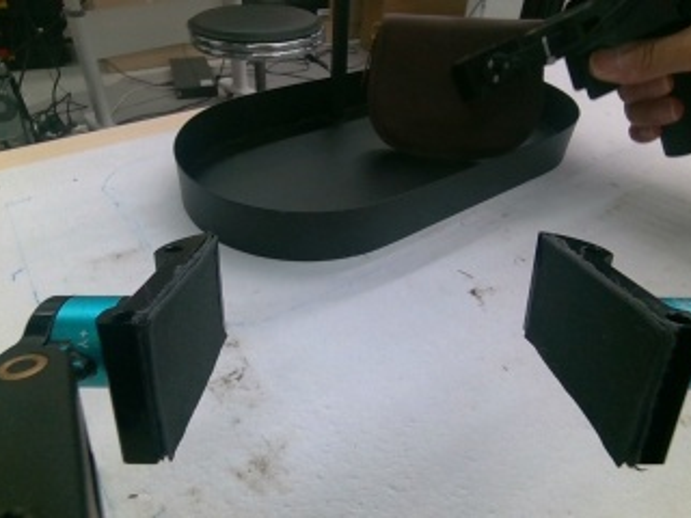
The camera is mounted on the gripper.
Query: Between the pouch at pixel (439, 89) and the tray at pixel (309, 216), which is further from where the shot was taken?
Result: pouch
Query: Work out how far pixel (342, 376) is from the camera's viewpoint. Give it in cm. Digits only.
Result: 17.9
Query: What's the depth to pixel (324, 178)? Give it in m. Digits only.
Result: 0.295
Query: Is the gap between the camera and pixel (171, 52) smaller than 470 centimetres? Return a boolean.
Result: true
